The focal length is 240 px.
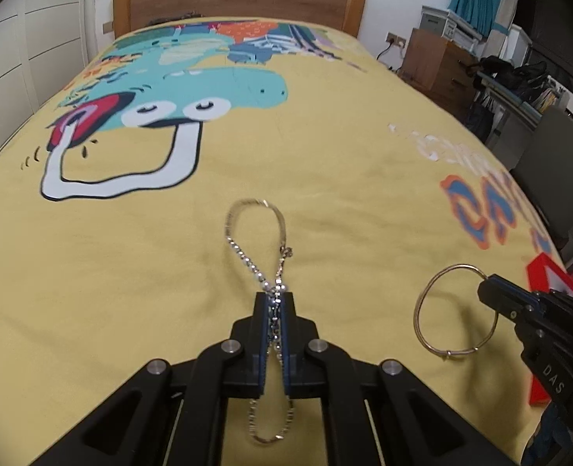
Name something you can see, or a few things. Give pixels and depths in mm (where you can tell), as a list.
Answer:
- bangle [423, 309]
- chain [256, 243]
- bedspread [122, 266]: 145 mm

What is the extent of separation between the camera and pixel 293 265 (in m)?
0.166

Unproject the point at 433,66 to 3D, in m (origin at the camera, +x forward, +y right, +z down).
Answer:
(1.083, 0.992, -1.103)

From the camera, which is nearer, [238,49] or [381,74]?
[238,49]

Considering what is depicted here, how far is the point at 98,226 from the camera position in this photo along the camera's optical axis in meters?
0.161

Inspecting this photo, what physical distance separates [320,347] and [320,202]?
0.149m

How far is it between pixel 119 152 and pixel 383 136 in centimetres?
35.1

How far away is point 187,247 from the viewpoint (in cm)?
16.3

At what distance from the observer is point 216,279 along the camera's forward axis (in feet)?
0.500

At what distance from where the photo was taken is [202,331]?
0.131 m

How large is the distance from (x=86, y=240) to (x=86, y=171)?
0.107 m

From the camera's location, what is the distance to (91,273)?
0.136 metres

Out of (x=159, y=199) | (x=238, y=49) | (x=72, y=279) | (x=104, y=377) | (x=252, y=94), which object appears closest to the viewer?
(x=104, y=377)

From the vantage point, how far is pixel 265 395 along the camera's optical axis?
11.3cm

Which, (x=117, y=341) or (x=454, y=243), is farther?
(x=454, y=243)

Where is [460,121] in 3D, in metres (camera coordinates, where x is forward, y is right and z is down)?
(1.280, 1.287, -0.819)

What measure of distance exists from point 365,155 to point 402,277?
0.508ft

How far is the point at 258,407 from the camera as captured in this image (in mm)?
108
